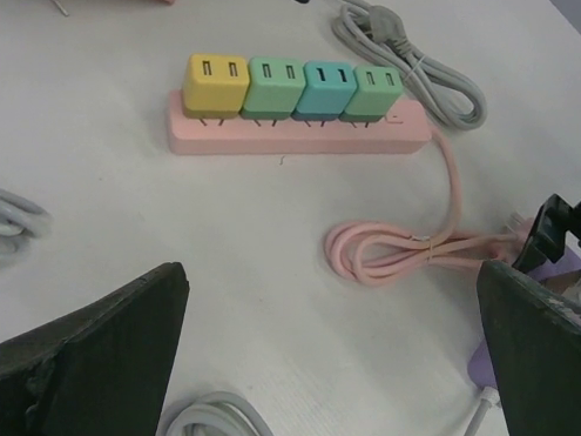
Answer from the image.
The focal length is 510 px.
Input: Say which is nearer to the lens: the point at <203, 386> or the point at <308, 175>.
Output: point at <203, 386>
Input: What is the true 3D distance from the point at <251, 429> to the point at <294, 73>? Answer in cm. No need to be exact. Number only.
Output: 25
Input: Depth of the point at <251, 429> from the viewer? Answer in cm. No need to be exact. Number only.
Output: 34
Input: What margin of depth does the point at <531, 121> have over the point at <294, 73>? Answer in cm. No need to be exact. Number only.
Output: 18
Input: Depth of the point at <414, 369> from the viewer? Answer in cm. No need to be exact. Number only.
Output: 39
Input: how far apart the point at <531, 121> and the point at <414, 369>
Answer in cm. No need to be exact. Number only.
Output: 33
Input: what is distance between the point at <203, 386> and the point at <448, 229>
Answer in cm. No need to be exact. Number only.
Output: 23
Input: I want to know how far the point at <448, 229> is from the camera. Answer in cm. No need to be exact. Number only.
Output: 43
